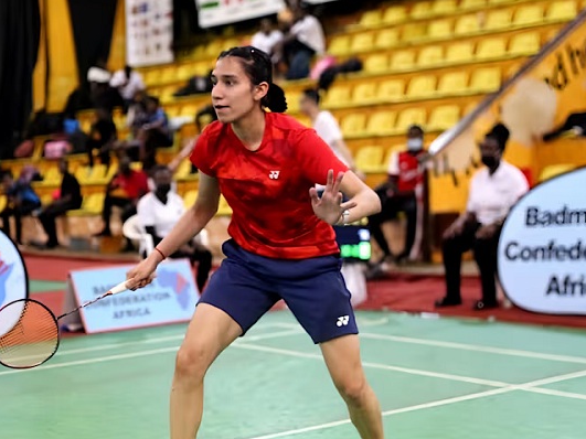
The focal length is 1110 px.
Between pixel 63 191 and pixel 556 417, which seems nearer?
pixel 556 417

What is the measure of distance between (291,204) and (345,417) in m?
2.15

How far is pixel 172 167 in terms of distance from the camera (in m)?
16.8

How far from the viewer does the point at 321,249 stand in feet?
13.9

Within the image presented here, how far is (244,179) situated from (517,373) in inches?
144

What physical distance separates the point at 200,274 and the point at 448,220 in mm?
3817

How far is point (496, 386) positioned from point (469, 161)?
6.63 m

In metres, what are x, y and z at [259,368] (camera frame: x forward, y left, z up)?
(7.58, 0.23, -1.03)

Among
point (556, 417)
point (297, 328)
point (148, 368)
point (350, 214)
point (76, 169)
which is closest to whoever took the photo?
point (350, 214)

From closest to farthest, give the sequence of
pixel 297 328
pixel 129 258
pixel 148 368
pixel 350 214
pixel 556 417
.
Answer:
pixel 350 214 → pixel 556 417 → pixel 148 368 → pixel 297 328 → pixel 129 258

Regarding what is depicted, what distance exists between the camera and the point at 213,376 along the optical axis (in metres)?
7.34

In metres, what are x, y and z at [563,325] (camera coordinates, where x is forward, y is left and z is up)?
(9.17, -2.23, -0.88)

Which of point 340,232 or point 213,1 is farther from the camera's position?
point 213,1

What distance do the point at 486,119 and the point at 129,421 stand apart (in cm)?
807

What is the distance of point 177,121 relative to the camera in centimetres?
1782

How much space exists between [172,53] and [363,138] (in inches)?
313

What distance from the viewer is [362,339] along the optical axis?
348 inches

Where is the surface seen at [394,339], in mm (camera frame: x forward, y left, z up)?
(8793, -806, -951)

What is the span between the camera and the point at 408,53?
54.2 ft

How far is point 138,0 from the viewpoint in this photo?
21.7m

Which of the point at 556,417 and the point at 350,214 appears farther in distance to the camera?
the point at 556,417

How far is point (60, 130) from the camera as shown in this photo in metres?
19.8

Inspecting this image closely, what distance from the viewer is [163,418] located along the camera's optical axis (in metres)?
6.10
